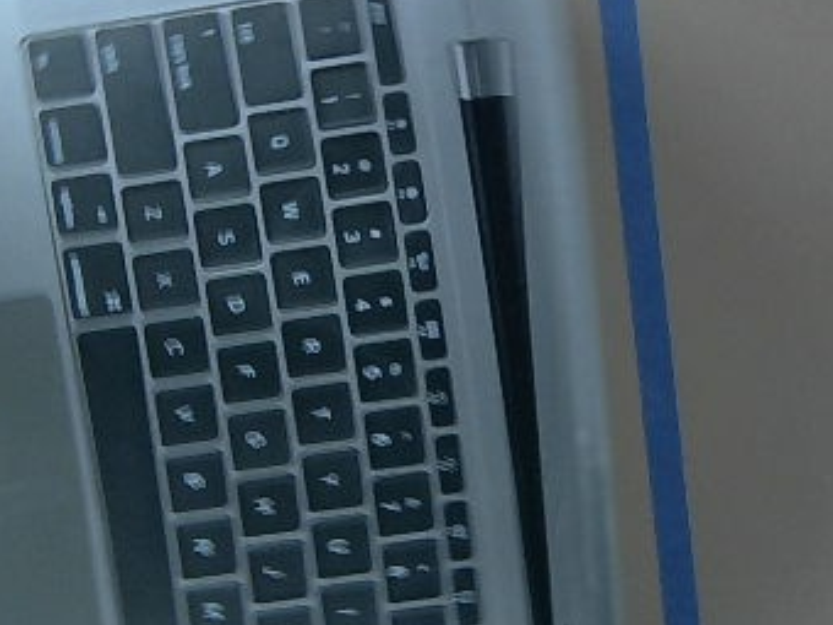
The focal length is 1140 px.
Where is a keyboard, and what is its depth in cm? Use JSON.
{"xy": [241, 209], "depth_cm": 30.5}
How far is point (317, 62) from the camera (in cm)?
30.6
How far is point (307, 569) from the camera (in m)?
0.315
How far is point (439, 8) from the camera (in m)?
0.310
